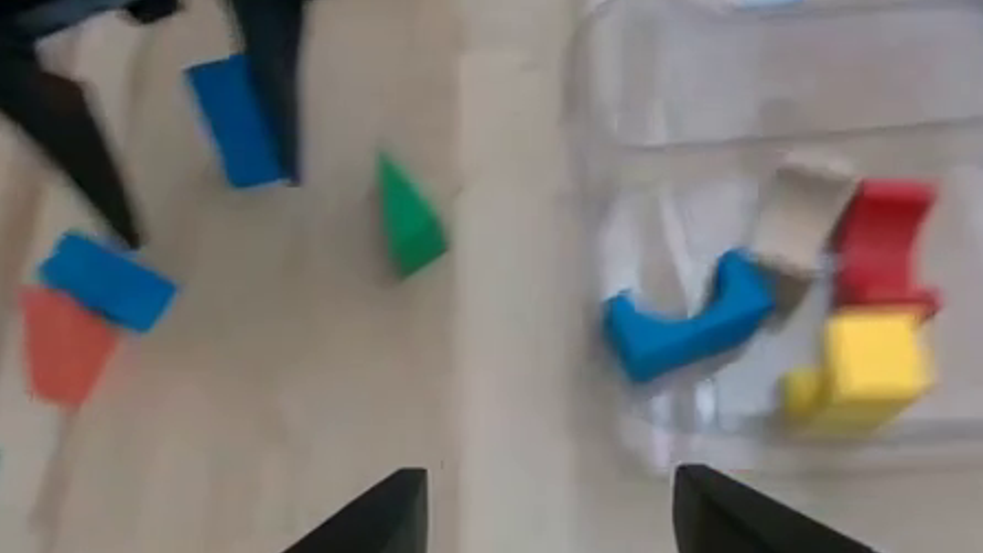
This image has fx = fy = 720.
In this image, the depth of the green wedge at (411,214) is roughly 33 centimeters.
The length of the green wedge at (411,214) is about 5 centimeters.
